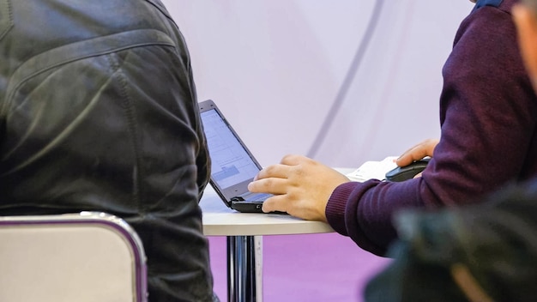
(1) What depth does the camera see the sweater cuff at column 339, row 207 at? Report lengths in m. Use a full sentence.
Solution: Judging by eye, the sweater cuff at column 339, row 207 is 1.85 m from the camera.
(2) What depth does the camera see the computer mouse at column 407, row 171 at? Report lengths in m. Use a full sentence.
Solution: Judging by eye, the computer mouse at column 407, row 171 is 2.04 m from the camera.
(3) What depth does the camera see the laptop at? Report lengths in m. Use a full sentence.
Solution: Judging by eye, the laptop is 2.06 m from the camera.
